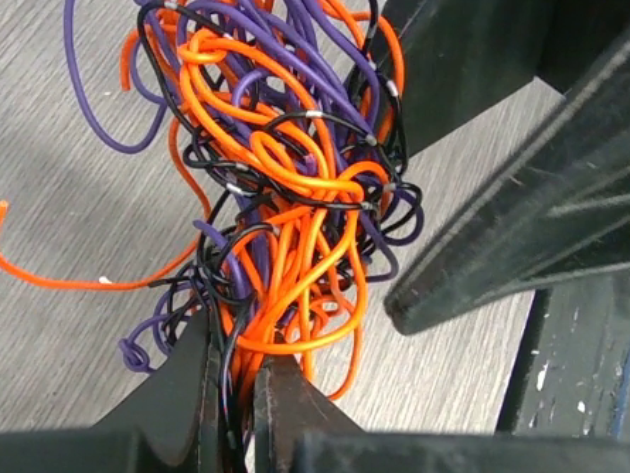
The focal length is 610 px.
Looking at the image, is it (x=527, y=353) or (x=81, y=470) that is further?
(x=527, y=353)

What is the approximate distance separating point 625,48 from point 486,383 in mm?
223

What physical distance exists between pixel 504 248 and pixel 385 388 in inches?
6.61

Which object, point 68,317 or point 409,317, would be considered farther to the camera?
point 68,317

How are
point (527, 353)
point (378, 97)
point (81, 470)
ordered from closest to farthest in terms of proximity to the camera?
point (81, 470)
point (378, 97)
point (527, 353)

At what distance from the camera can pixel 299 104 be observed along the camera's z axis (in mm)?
119

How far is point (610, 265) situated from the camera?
0.137 meters

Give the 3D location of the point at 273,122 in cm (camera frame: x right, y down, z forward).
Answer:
(-0.8, -2.1, 11.4)

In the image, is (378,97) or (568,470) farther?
(378,97)

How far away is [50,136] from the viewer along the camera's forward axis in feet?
0.777

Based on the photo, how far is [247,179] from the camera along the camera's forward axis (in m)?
0.117

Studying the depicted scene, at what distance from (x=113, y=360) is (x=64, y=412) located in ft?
0.084

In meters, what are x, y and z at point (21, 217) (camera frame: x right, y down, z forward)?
(-0.111, -0.007, 0.222)

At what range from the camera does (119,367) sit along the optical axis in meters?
0.223

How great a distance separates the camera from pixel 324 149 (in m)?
0.118

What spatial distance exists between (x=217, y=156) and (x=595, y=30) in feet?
0.320

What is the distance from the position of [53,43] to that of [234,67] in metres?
0.170

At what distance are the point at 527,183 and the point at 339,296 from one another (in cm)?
4.0

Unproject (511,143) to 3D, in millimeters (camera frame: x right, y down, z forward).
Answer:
(110, -52, 362)

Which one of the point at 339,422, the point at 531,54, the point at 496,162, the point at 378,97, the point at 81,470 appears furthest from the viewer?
the point at 496,162

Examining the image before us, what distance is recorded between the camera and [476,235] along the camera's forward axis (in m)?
0.119

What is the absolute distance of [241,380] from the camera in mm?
108

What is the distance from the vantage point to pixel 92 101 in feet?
0.821
